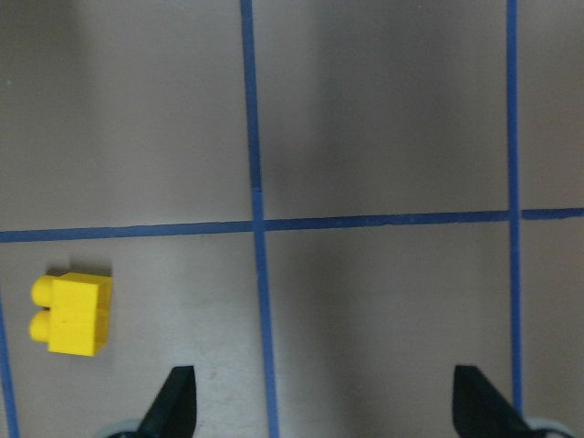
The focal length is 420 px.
the yellow block lateral position vs fingertips (cm; count right as positive):
-19.8
